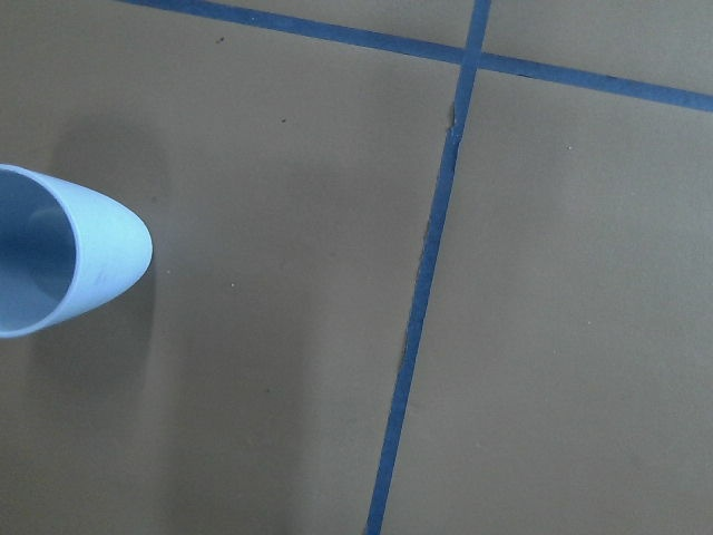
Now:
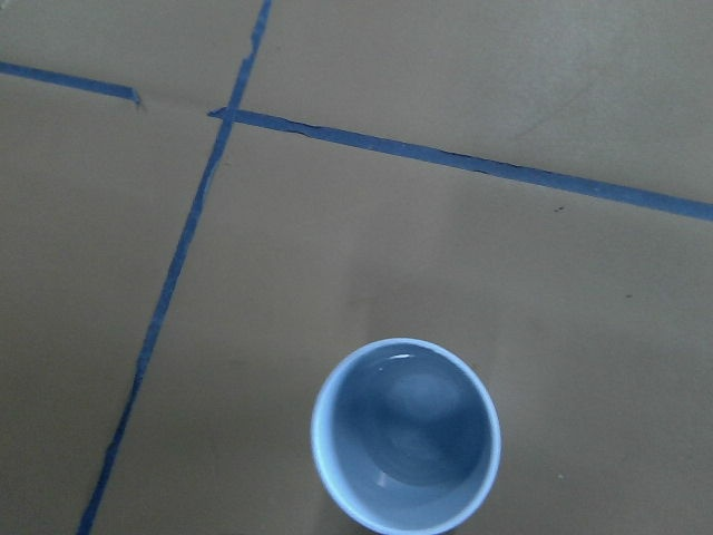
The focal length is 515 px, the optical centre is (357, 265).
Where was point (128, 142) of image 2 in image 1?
out of view
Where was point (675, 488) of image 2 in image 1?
[322, 281]
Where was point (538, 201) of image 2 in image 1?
[200, 32]
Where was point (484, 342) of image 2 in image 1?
[160, 176]
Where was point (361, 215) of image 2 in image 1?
[30, 58]
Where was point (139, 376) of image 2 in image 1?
out of view
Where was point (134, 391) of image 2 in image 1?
out of view
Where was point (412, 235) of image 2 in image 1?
[83, 76]
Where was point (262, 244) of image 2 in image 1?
out of view
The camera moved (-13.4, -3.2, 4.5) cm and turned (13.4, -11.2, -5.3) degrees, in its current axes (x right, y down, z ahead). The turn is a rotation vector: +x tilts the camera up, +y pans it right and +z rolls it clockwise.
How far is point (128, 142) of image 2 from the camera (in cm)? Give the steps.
Same point in image 1: out of view, so can't triangulate
Depth by eye ≈ 39.6 cm
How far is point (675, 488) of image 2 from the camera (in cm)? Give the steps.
Same point in image 1: (322, 281)
Lens distortion: small
Corrected for the turn = (322, 281) rotated by (-13.4, 11.2, 5.3) degrees = (417, 407)
Disparity in x = 417 − 675 = -258 px
Pixels from centre = 417 − 357 = 60 px
Depth = (focal length × move right − pixels from centre × move ahead) / disparity = (515 × (-13.4) − 60 × 4.5) / (-258) = (-6901 − 270) / (-258) = -7171 / (-258) = 27.8 cm
